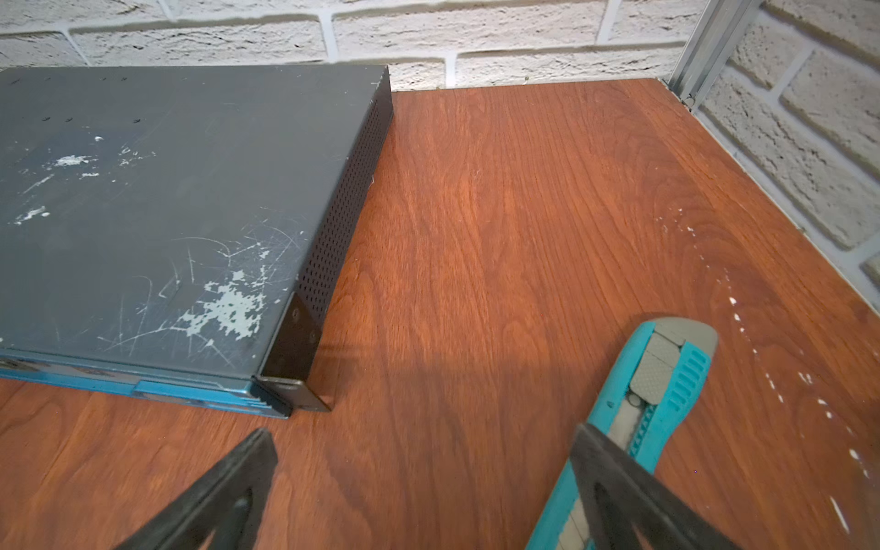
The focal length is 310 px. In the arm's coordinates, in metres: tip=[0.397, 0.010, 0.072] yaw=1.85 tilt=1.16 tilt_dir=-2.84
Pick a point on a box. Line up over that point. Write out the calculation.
Box: pixel (143, 213)
Where the gripper would land: (436, 480)
Error right in the image ≈ -0.181 m
Error up in the image ≈ 0.127 m
Image right, in the arm's axes = (cos(yaw), sin(yaw)) = (cos(1.85), sin(1.85)) = (-0.276, 0.961)
Image up, in the arm's axes = (-sin(yaw), cos(yaw)) = (-0.961, -0.276)
Move = error right × image right + error up × image up = -0.181 × (-0.276, 0.961) + 0.127 × (-0.961, -0.276) = (-0.072, -0.209) m
Goal = tip + move = (0.397, 0.010) + (-0.072, -0.209) = (0.325, -0.199) m
Distance to move = √((-0.072)² + (-0.209)²) = 0.221 m
Lined up to begin with (within 0.02 m)? 0.221 ≥ 0.02, so no
